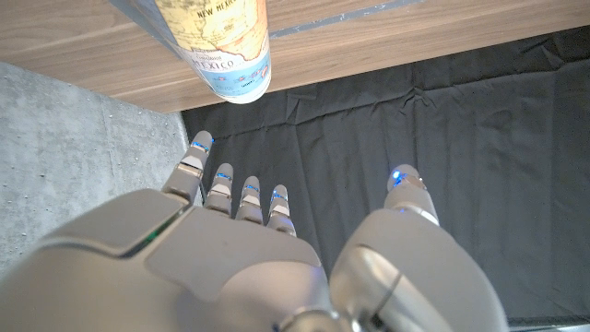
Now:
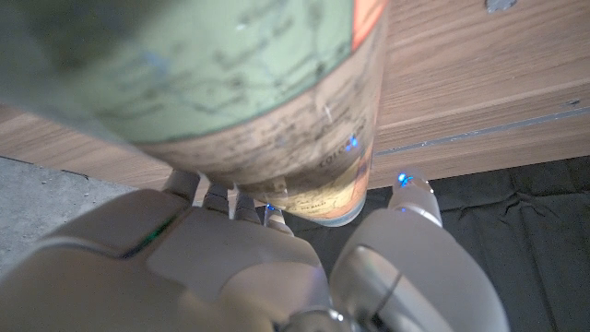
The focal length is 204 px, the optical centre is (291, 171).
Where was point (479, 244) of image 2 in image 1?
[383, 132]
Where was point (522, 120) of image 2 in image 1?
out of view
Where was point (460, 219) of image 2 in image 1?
[373, 112]
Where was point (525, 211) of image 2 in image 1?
[417, 103]
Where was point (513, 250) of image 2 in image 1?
[404, 134]
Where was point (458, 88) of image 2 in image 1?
out of view
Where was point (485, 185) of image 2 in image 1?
[394, 82]
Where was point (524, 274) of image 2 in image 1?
[407, 150]
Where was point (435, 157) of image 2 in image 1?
[353, 40]
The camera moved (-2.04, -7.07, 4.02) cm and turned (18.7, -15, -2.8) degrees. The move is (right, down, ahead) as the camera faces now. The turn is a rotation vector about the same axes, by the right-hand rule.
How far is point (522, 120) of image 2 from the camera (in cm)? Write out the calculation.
Match in image 1: out of view, so can't triangulate
Depth: about 26.3 cm
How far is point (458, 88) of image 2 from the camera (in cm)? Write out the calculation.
Match in image 1: out of view, so can't triangulate
Depth: about 19.4 cm
